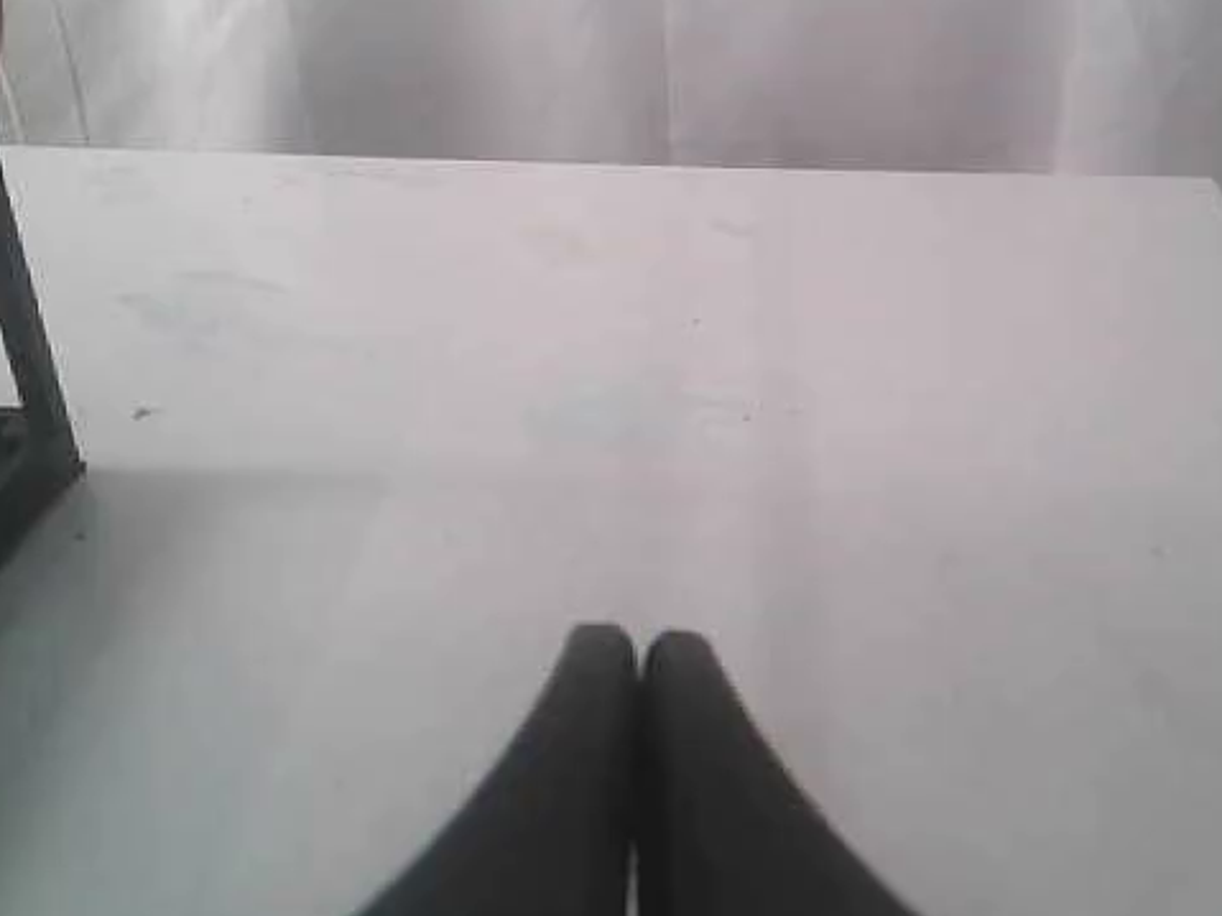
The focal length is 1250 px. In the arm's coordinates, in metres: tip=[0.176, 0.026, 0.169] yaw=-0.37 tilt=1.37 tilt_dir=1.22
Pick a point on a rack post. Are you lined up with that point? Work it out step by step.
Rack post: at (8, 289)
Spot straight below the gripper: below the picture
Error right in the picture ≈ -0.212 m
Error up in the picture ≈ 0.289 m
Picture right, in the arm's axes = (cos(yaw), sin(yaw)) = (cos(-0.37), sin(-0.37)) = (0.932, -0.362)
Picture up, in the arm's axes = (-sin(yaw), cos(yaw)) = (0.362, 0.932)
Move = error right × picture right + error up × picture up = -0.212 × (0.932, -0.362) + 0.289 × (0.362, 0.932) = (-0.093, 0.346) m
Goal = tip + move = (0.176, 0.026) + (-0.093, 0.346) = (0.083, 0.372) m
Length of the move = √((-0.093)² + 0.346²) = 0.358 m
Lined up (within 0.02 m)? 0.358 ≥ 0.02, so no
